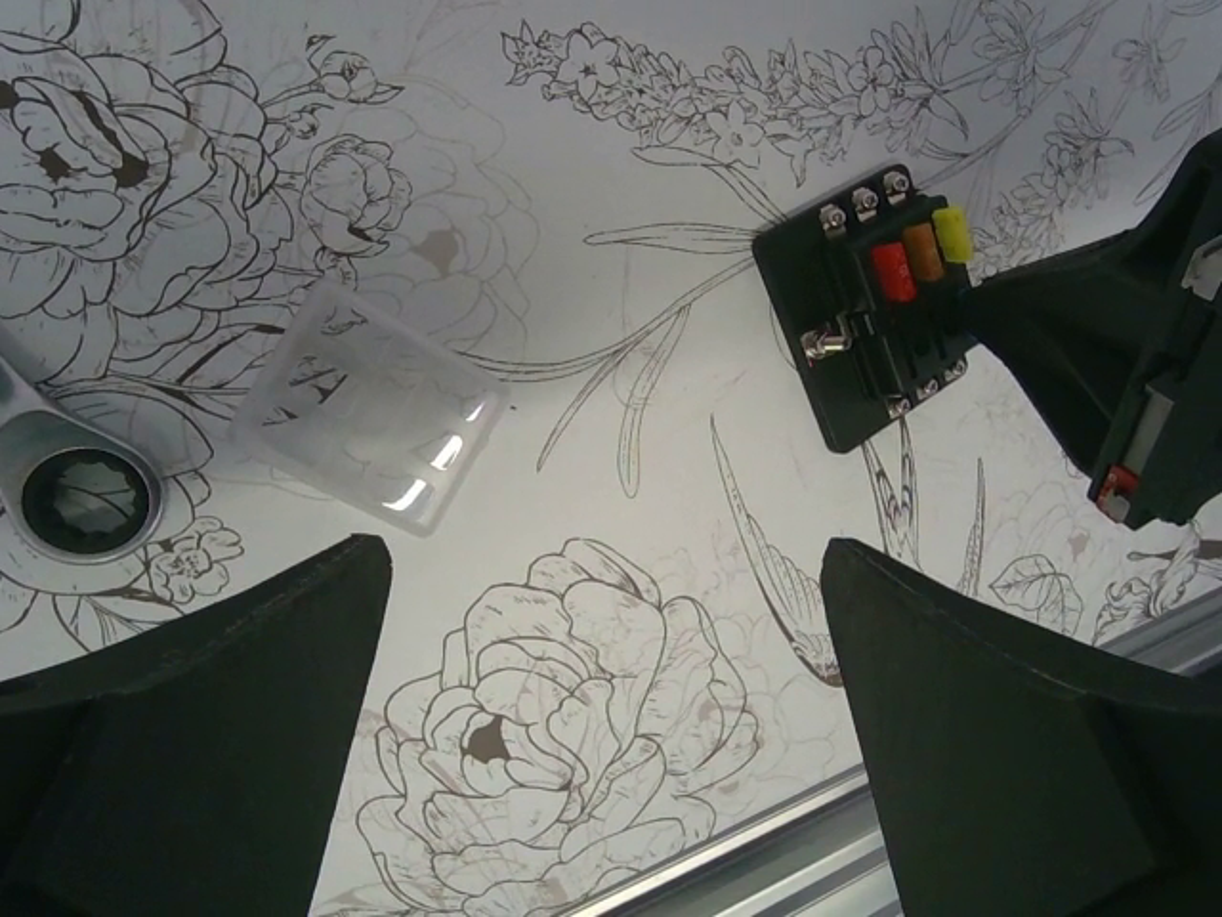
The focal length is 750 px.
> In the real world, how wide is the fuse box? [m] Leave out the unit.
0.068
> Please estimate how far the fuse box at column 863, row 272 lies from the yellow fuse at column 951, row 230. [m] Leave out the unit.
0.034
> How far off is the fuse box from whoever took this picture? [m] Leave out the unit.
0.251
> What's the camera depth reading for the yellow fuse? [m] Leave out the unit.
0.252
